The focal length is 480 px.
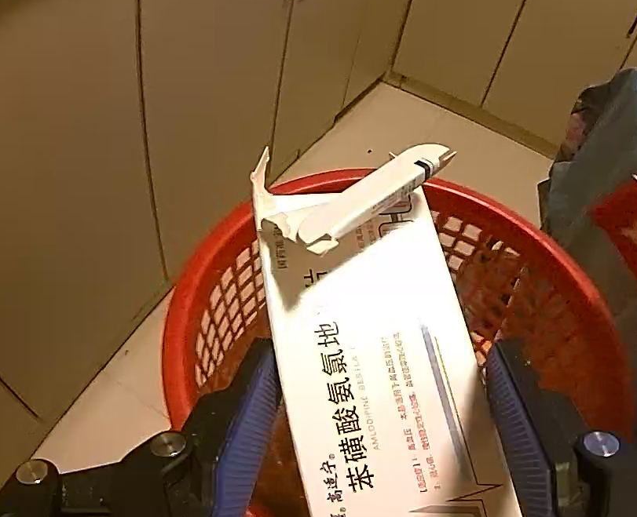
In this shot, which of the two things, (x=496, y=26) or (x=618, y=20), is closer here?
(x=618, y=20)

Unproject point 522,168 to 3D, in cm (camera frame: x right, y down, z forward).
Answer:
(68.0, -30.0, 149.3)

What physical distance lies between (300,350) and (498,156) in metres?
1.566

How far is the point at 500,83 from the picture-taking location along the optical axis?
4.817ft

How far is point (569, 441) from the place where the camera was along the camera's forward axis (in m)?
0.076

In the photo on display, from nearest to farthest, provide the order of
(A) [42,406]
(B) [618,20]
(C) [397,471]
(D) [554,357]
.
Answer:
(C) [397,471] < (D) [554,357] < (A) [42,406] < (B) [618,20]

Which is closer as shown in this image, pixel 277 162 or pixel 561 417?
pixel 561 417

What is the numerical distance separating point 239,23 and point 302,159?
2.107 ft

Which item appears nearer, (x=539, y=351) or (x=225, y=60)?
(x=539, y=351)

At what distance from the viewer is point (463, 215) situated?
0.842ft

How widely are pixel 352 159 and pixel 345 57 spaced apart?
0.999ft

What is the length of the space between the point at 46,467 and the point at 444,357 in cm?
9.8

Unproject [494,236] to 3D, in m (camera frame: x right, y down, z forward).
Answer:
(0.097, -0.012, 0.254)

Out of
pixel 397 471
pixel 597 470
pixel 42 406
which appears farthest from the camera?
pixel 42 406

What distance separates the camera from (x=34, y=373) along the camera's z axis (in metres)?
0.671

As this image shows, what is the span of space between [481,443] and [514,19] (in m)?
1.530

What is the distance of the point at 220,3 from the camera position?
0.657 m

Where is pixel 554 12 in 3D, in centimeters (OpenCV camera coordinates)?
(70.2, -75.3, 120.3)

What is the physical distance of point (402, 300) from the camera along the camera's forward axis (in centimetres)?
12.7

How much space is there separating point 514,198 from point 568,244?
100.5 centimetres

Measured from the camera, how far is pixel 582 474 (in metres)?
0.069

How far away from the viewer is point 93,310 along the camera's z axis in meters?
0.766

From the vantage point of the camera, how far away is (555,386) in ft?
0.759
